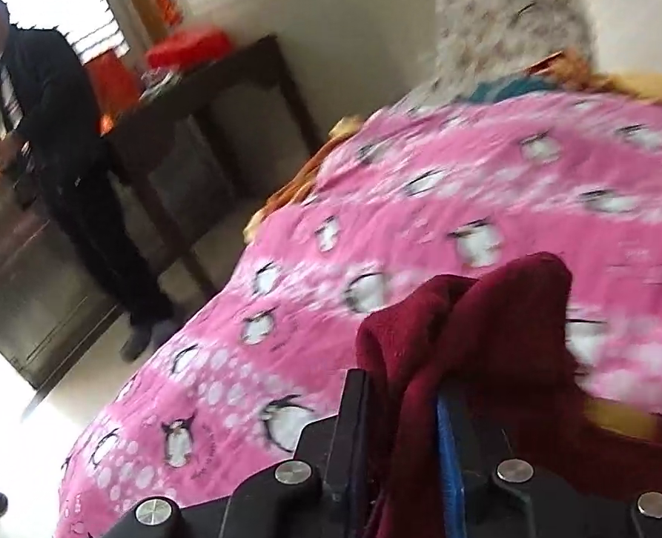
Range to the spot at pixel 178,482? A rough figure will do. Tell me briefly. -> It's 35 centimeters away.
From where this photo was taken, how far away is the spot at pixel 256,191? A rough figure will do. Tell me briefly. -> Close to 255 centimeters.
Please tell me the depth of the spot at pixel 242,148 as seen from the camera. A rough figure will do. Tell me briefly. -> Depth: 236 centimeters.
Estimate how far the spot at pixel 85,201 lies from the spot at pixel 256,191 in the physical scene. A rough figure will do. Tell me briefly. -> That's roughly 124 centimeters.
